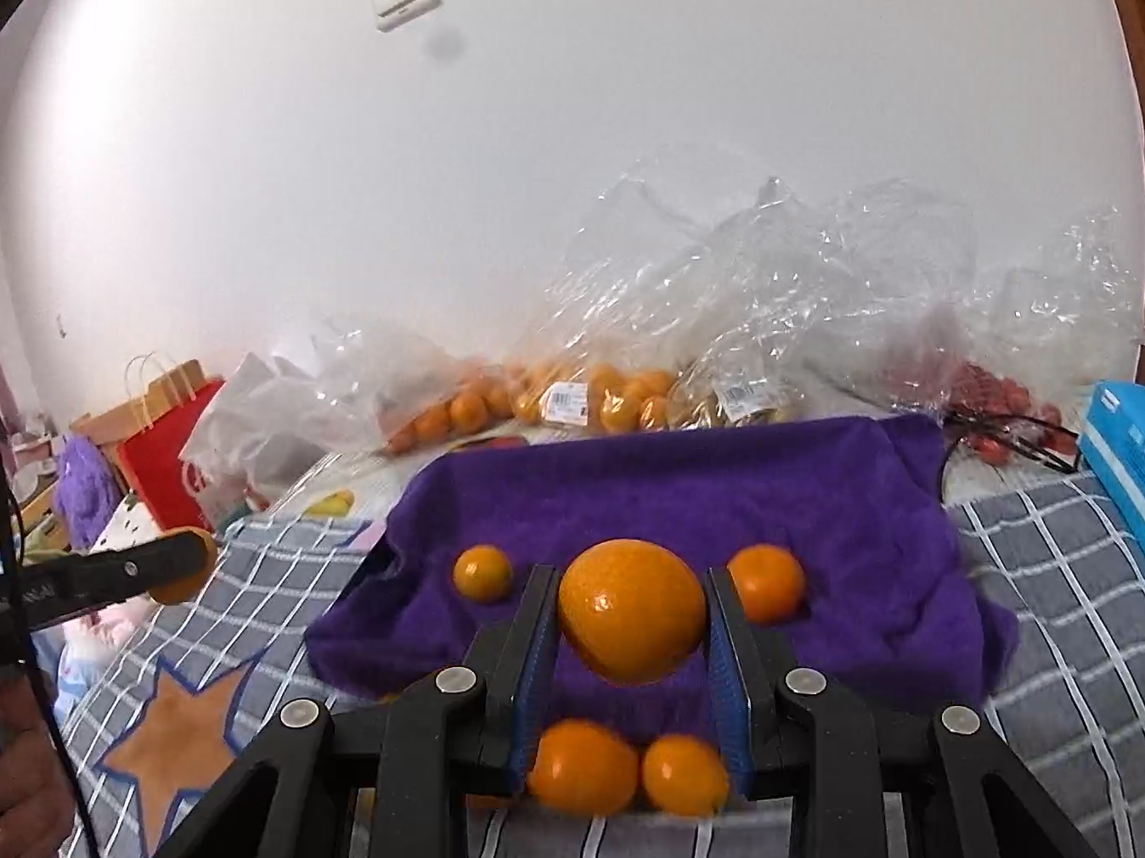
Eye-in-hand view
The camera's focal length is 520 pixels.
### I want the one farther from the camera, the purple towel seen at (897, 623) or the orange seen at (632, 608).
purple towel

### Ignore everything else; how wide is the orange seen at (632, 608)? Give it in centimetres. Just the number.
3.0

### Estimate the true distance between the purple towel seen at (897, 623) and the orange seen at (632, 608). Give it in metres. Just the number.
0.182

